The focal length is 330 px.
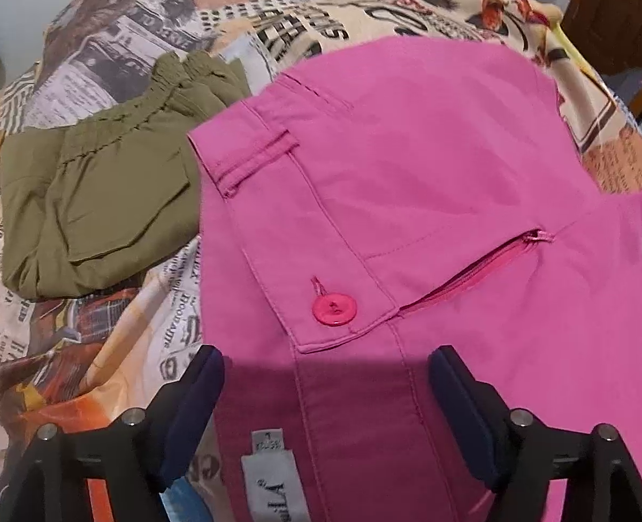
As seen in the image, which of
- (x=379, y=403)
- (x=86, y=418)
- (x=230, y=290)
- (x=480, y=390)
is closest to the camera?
(x=480, y=390)

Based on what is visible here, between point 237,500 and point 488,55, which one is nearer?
point 237,500

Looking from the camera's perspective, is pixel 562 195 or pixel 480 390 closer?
pixel 480 390

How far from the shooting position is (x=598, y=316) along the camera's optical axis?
0.410 feet

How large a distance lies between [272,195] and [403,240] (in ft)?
0.217

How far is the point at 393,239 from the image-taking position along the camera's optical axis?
0.146m

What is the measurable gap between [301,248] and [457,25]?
0.294 meters

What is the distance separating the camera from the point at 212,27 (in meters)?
0.339

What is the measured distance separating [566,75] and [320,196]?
1.001 feet

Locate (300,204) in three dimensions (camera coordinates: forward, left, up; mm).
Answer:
(154, 10, 27)

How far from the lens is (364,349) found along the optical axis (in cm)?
12.0

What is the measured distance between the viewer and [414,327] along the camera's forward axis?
0.410 feet

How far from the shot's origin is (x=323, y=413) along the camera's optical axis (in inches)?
4.33

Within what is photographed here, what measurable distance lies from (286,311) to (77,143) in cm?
27.7

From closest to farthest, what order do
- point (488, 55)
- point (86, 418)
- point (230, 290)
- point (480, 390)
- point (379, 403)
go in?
point (480, 390) → point (379, 403) → point (230, 290) → point (86, 418) → point (488, 55)

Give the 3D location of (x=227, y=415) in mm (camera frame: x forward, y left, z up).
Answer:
(113, 36, -59)

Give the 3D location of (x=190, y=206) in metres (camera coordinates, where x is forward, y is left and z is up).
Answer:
(0.198, 0.084, 0.035)

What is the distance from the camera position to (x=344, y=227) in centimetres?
14.9

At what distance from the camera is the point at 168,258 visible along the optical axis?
0.673 ft

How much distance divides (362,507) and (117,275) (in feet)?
0.683

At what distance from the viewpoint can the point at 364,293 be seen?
0.431ft

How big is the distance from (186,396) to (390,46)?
9.19 inches

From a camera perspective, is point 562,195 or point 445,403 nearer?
point 445,403
